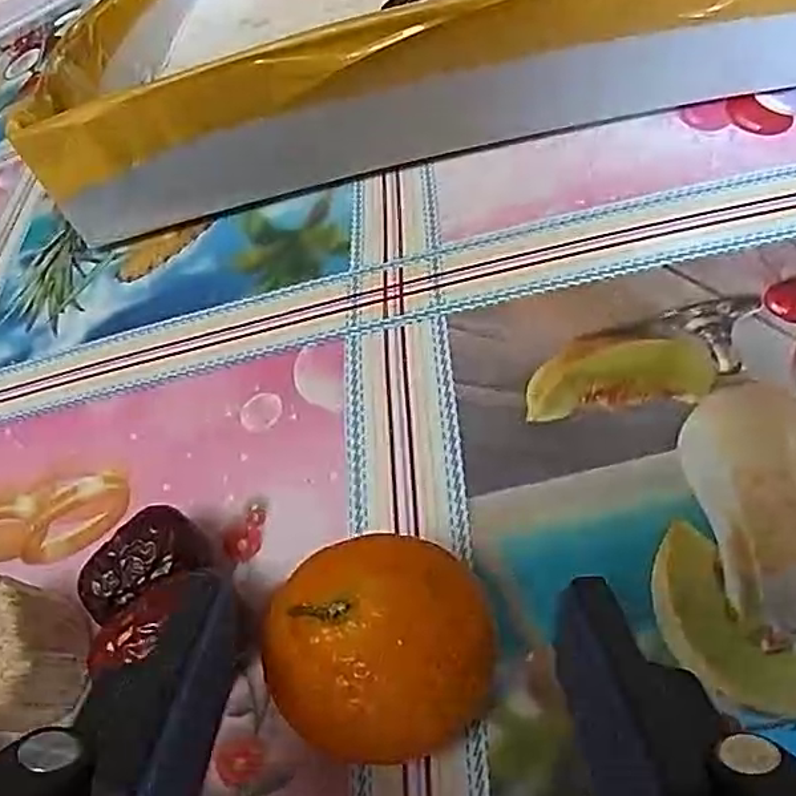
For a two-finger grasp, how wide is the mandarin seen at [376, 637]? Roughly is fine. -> It's about 3 centimeters across.
